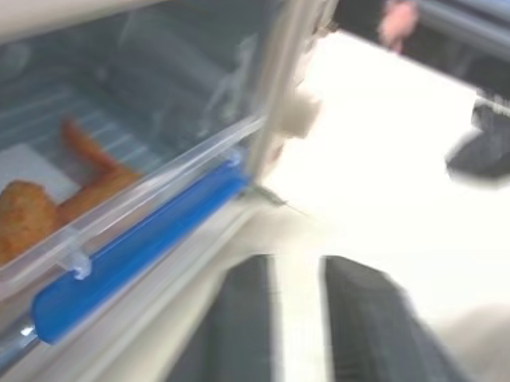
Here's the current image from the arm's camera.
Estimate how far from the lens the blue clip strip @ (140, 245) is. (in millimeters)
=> Depth: 260 mm.
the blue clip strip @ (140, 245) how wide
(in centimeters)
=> I'd put it at 2.0 cm.
